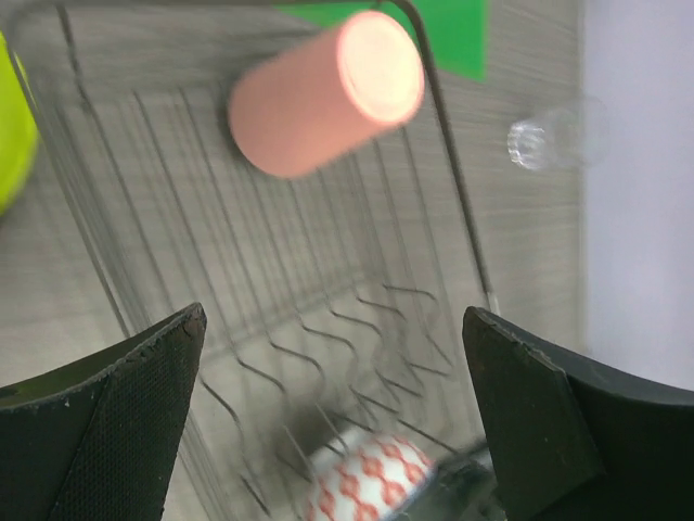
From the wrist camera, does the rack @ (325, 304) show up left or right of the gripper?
For the rack @ (325, 304), it's left.
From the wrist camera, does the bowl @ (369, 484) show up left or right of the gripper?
For the bowl @ (369, 484), it's right.
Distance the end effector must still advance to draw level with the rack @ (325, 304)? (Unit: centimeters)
14.1cm from the fingertips.
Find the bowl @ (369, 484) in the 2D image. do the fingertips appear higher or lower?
The fingertips are higher in the 2D image.
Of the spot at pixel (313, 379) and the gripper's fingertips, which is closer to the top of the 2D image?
The gripper's fingertips are closer to the top edge than the spot at pixel (313, 379).
